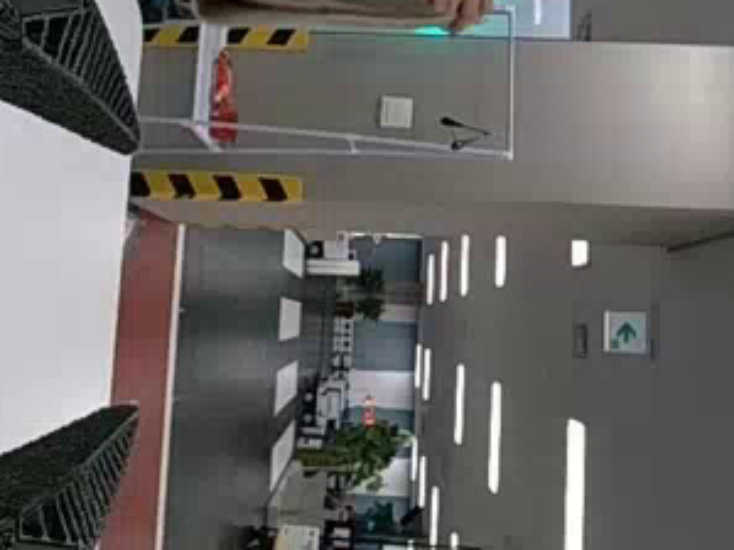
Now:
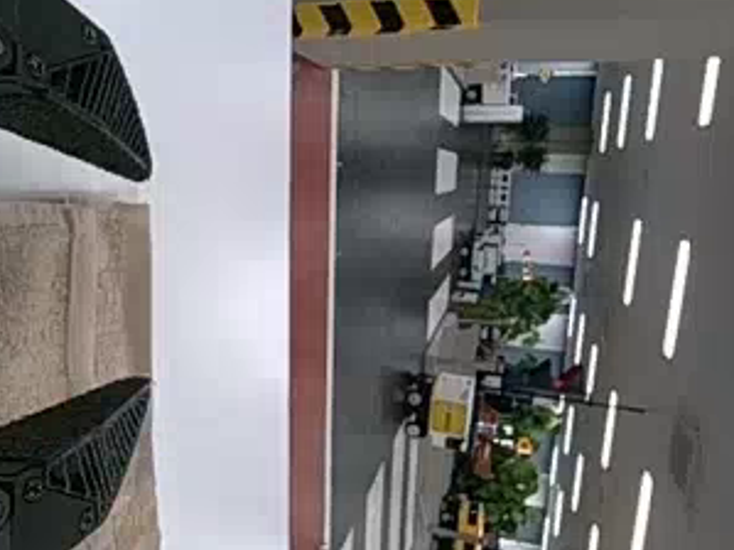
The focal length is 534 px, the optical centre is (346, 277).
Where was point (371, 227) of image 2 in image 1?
[211, 372]
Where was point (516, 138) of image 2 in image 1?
[356, 290]
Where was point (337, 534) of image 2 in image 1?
out of view
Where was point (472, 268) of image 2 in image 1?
[316, 414]
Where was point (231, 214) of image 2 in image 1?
[67, 349]
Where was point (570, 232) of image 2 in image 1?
[408, 376]
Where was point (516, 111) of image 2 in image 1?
[354, 266]
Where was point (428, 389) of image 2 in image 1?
[270, 544]
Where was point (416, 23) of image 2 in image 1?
[251, 195]
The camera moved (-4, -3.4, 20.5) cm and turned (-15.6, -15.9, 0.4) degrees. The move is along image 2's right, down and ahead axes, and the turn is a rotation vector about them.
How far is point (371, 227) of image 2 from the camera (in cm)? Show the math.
Match in image 1: (211, 372)
Lens distortion: small
With the camera's turn undone = (211, 372) rotated by (15.6, 15.9, -0.4) degrees = (364, 224)
Shift in x = 364 − 371 = -7 px, too small to triangulate
Depth by eye ≈ 387.0 cm
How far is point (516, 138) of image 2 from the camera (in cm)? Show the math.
Match in image 1: (356, 290)
Lens distortion: small
With the camera's turn undone = (356, 290) rotated by (15.6, 15.9, -0.4) degrees = (512, 137)
Shift in x = 512 − 516 = -4 px, too small to triangulate
Depth by eye ≈ 1323.8 cm
